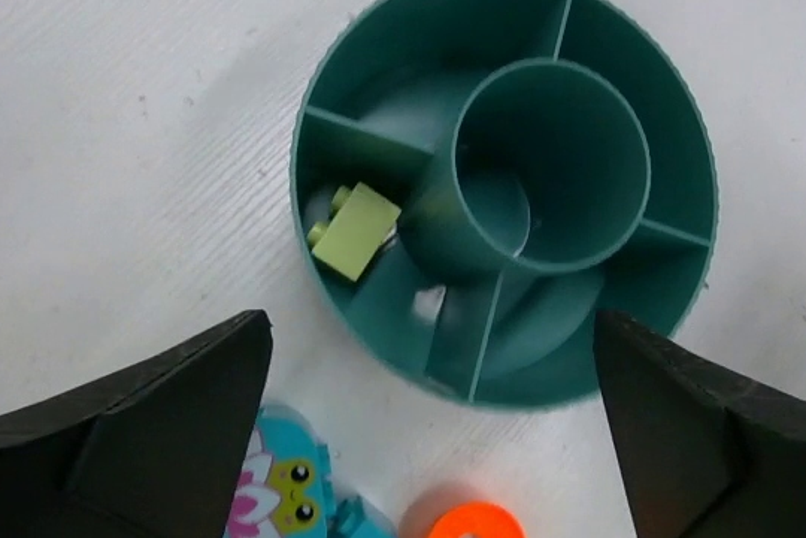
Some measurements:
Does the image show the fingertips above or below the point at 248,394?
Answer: Above.
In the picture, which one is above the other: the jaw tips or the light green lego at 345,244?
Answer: The light green lego at 345,244.
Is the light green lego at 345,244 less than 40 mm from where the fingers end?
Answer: No.
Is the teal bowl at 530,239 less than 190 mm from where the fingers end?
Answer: Yes.
